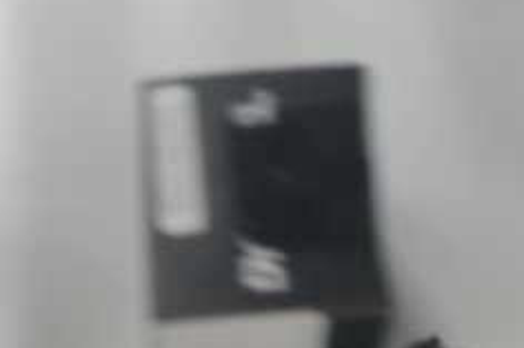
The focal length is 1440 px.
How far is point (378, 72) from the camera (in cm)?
36.8
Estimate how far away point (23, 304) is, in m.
0.352
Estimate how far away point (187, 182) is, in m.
0.300
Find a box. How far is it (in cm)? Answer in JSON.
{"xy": [267, 284], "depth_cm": 29.0}
